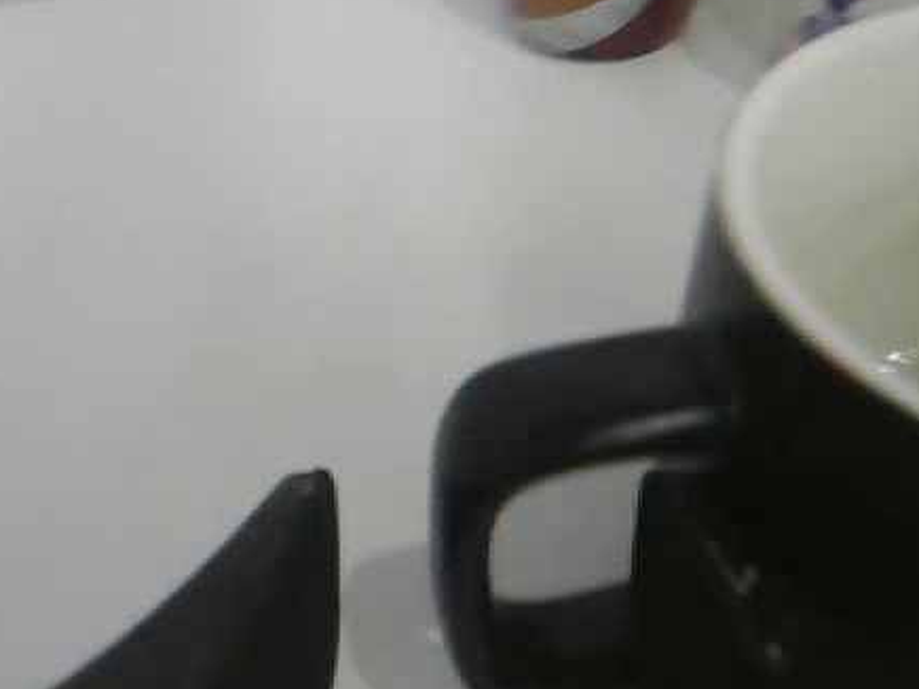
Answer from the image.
Aligning the claw with the handle at column 533, row 419 in the gripper frame takes 0.5 cm to the right and 2.1 cm up.
